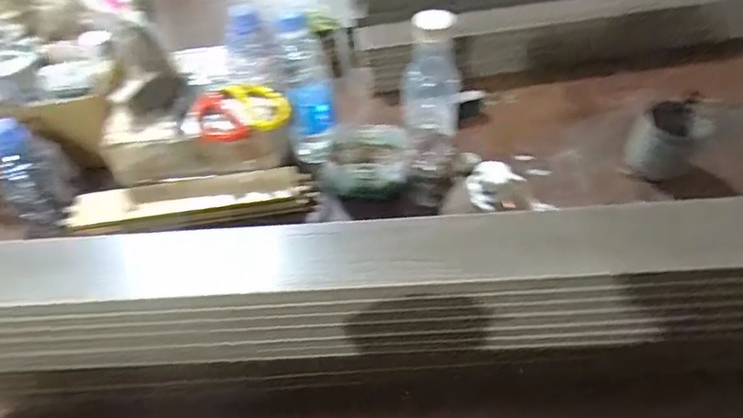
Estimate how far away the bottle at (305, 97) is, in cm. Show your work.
Endpoints: (296, 11), (319, 164)
Real size ~ 20.3 cm
Size in the image = sqrt((319 - 296)**2 + (164 - 11)**2) = 155 px
Focal length ~ 520 px
Depth = focal length * real size / size in the image = 520 * 20.3 / 155 = 68.1 cm
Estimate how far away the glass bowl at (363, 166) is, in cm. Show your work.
Endpoints: (319, 169), (409, 169)
Real size ~ 11.8 cm
Size in the image = 409 - 319 = 90 px
Depth = focal length * real size / size in the image = 520 * 11.8 / 90 = 68.2 cm
